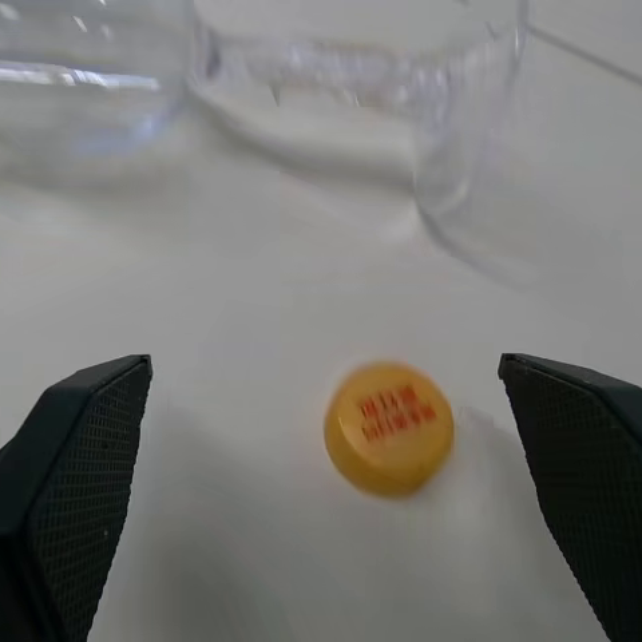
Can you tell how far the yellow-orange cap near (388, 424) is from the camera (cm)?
Approx. 11.1 centimeters

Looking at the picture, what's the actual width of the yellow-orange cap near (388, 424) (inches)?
Approx. 1.1 inches

